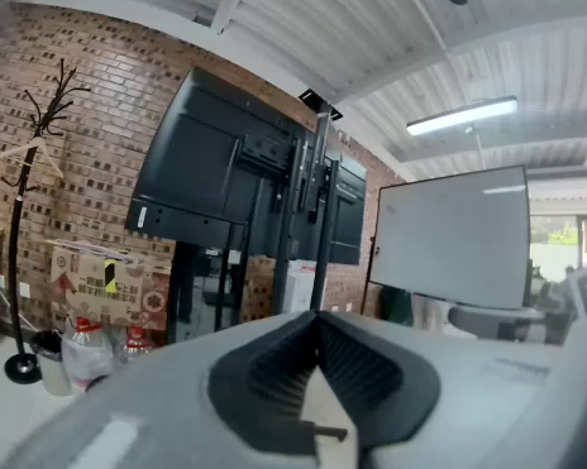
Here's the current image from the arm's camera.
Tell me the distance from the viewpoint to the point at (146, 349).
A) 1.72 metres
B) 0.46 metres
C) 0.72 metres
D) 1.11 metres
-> C
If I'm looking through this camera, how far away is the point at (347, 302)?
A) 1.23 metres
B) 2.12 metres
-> B
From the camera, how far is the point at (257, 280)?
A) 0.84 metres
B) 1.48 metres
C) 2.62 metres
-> B
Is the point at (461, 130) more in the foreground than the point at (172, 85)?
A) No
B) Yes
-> A
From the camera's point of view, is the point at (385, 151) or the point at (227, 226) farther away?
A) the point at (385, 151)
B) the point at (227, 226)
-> A
